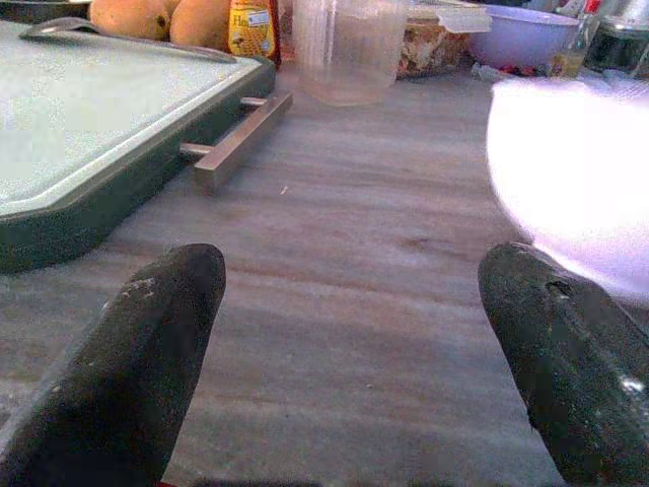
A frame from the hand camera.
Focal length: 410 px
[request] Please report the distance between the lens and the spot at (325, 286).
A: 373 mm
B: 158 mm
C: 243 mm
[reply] B
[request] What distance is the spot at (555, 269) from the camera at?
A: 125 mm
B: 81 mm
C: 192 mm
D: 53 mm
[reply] B
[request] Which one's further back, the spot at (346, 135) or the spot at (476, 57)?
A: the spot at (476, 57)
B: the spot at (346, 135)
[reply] A
